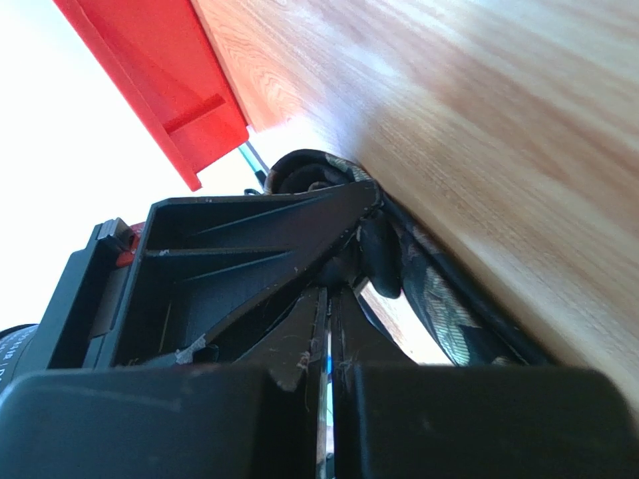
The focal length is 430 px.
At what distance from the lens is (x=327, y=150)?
195mm

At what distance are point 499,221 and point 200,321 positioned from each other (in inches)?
3.67

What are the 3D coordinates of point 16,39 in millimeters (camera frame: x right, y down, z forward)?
(-421, -279, 605)

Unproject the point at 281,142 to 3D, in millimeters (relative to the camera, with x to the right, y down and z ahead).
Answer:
(-27, -68, 304)

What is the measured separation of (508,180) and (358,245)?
77mm

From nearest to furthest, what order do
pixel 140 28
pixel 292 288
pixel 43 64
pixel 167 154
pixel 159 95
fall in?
pixel 292 288 → pixel 140 28 → pixel 159 95 → pixel 167 154 → pixel 43 64

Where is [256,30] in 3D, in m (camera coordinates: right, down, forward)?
(-0.028, -0.093, 0.191)

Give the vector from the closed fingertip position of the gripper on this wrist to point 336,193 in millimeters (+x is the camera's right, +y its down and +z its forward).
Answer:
(2, -33, 6)

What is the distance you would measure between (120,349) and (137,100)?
0.258 m

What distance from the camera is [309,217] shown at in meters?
0.153

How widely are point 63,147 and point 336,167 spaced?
679mm

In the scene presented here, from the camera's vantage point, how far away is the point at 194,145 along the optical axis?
0.387 metres

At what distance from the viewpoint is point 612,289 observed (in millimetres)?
70

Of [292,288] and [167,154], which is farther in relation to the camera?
[167,154]

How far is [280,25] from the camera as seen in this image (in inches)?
6.11

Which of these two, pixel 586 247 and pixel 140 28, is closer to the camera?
pixel 586 247

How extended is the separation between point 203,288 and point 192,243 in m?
0.023

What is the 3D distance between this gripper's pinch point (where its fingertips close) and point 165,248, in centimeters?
6.0

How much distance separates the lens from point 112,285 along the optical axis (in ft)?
0.470

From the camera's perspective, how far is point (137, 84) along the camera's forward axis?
1.065 feet

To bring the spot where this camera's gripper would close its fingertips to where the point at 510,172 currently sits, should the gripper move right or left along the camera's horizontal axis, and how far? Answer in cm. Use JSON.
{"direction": "right", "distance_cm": 3.1}

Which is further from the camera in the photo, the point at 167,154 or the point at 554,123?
the point at 167,154

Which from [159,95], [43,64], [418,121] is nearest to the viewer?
[418,121]

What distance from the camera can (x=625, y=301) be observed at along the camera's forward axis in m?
0.069

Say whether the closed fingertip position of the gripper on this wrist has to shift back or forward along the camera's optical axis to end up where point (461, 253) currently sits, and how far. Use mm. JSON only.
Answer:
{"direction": "back", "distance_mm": 28}

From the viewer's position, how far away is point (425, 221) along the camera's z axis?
133 mm

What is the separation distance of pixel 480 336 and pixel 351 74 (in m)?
0.082
